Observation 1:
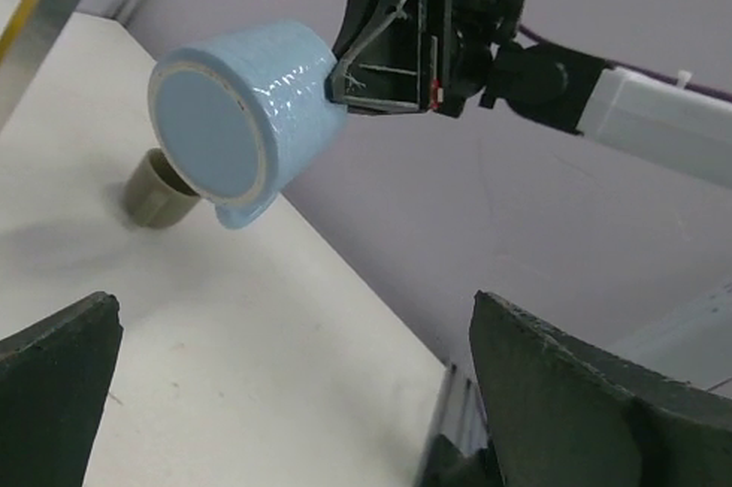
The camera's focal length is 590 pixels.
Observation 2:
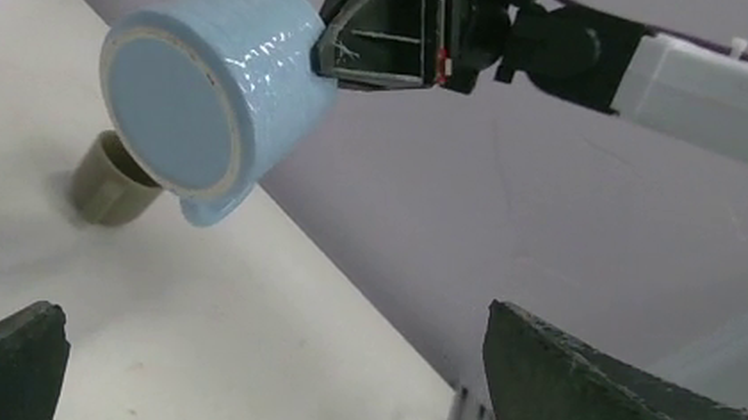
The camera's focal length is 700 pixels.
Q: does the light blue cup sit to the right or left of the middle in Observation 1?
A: left
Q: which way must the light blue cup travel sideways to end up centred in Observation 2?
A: right
